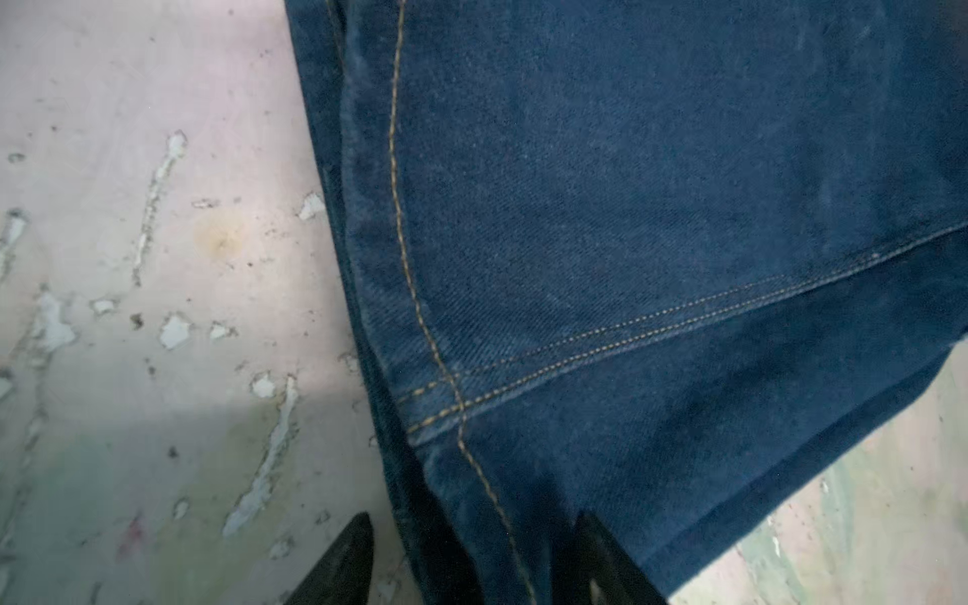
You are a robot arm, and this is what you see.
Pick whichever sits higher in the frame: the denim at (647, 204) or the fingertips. the denim at (647, 204)
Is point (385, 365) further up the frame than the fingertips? yes
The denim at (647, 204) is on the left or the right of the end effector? right
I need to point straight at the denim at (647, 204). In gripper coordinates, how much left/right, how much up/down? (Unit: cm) right by 6.0, up by 6.8
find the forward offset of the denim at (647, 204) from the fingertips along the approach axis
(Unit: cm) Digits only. 6.0
